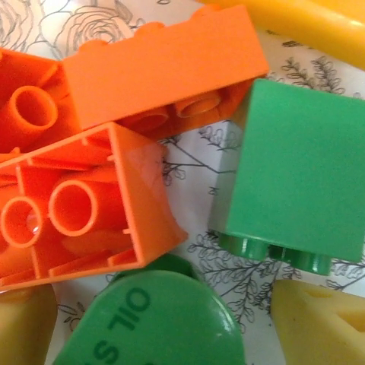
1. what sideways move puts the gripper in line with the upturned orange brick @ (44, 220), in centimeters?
3.0 to the left
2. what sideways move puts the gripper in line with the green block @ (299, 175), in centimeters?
3.1 to the right
